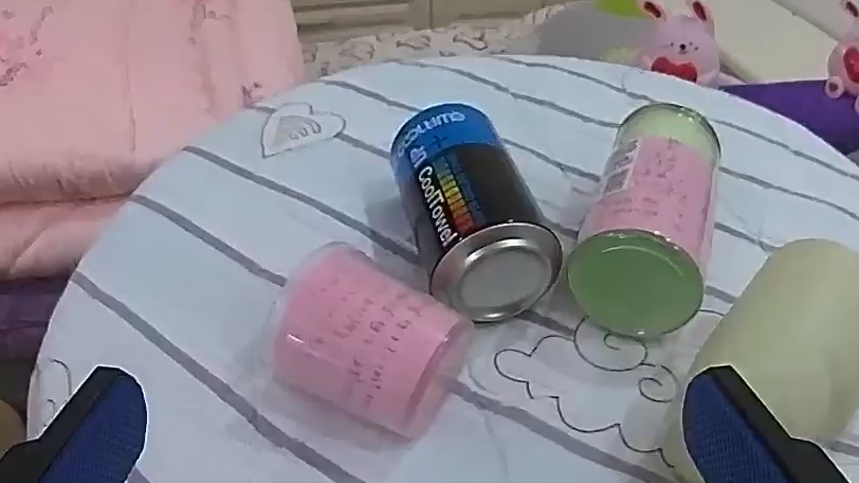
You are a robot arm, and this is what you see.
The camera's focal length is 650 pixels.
The nearer to the camera, of the blue-black can and the small pink container at pixel [368, 345], is the small pink container.
The real width of the blue-black can is roughly 5.8cm.
